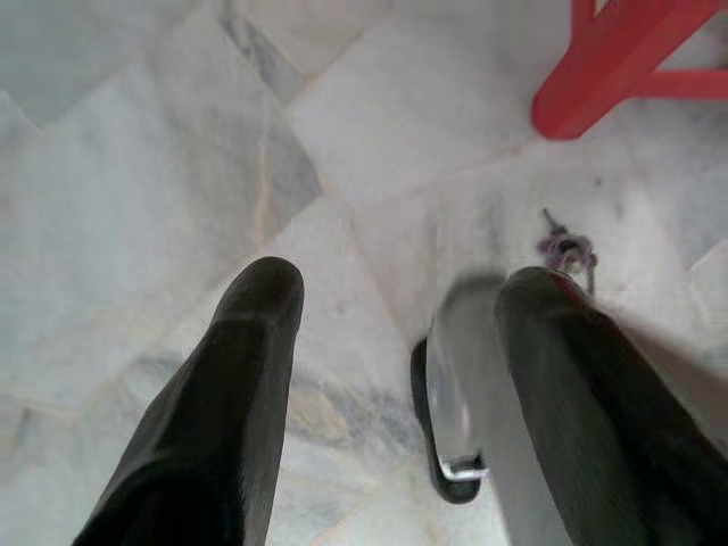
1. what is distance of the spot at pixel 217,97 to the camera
Around 63.7cm.
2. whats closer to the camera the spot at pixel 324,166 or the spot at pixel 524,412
That's the spot at pixel 524,412.
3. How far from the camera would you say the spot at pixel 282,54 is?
I'd estimate 64.1cm.
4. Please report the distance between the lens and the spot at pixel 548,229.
Close to 60.6cm.
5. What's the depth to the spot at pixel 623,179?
61.3cm or so.
